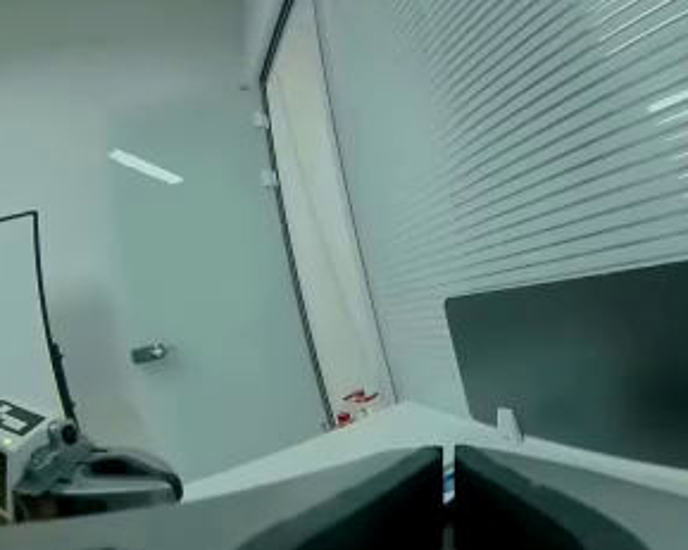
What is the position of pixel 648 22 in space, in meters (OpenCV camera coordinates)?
(0.301, -0.277, 0.241)

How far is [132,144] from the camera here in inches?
71.26

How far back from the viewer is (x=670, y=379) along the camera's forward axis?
0.263 m

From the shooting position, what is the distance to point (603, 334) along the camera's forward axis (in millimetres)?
334

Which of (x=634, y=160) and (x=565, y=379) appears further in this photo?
(x=565, y=379)

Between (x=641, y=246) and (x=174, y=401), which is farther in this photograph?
(x=174, y=401)

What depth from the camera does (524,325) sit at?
1.470 feet

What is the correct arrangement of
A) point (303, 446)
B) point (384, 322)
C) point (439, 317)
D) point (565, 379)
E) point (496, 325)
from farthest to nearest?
point (384, 322) > point (303, 446) > point (439, 317) > point (496, 325) > point (565, 379)

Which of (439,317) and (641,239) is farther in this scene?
(439,317)

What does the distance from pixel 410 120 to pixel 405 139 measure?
0.041 metres

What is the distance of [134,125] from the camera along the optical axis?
1.818 meters

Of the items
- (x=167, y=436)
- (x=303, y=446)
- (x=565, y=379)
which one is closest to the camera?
(x=565, y=379)

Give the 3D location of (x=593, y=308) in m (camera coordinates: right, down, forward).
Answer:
(0.281, 0.040, 0.342)

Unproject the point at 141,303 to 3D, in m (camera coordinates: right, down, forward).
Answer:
(-1.003, 0.137, 1.764)

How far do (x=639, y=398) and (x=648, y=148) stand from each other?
0.933 ft

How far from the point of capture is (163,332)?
1.769 m

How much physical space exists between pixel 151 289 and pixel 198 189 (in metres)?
0.541

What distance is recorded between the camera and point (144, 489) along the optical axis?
253mm

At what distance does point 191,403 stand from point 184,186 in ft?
3.488

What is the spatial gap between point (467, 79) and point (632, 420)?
558mm

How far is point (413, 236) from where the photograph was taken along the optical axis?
74.5cm

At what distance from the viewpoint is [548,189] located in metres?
0.415

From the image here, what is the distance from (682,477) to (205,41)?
2.589 m
